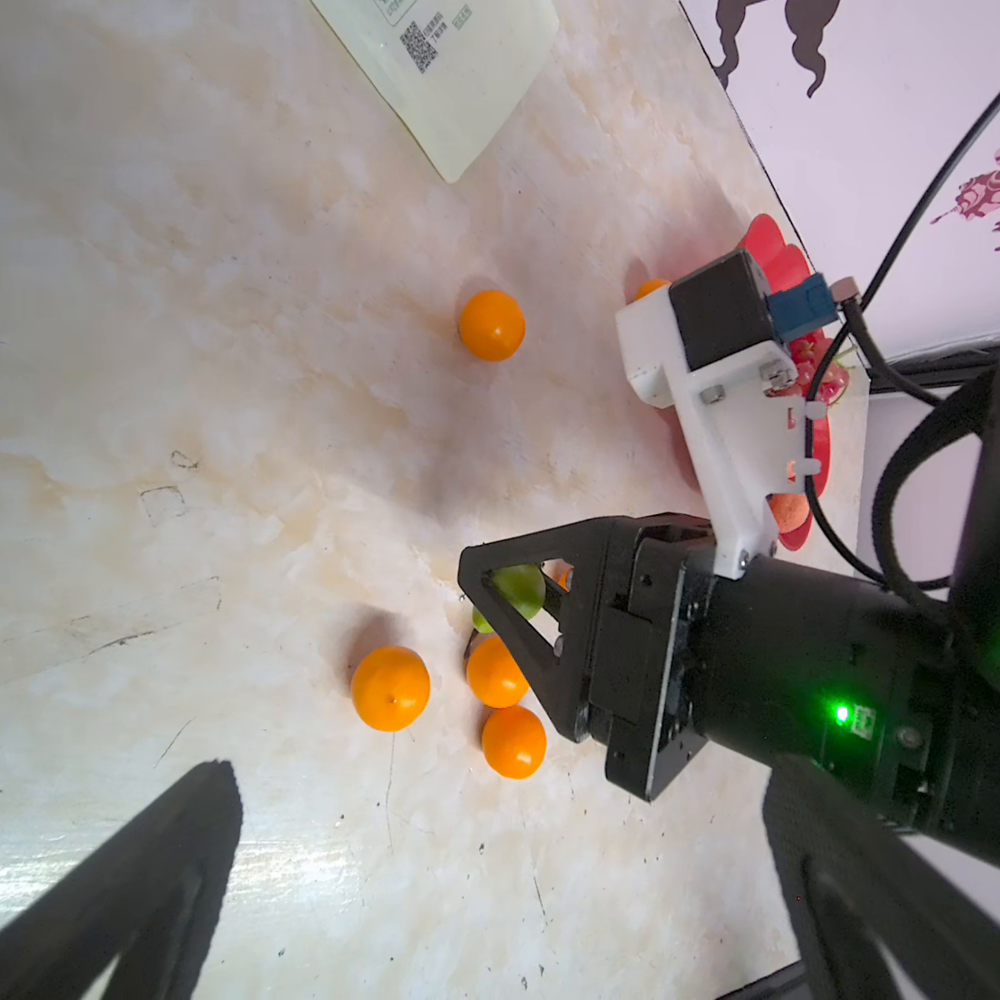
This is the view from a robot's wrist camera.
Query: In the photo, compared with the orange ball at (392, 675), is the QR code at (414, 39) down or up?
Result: up
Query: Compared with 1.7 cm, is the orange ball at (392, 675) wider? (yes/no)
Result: yes
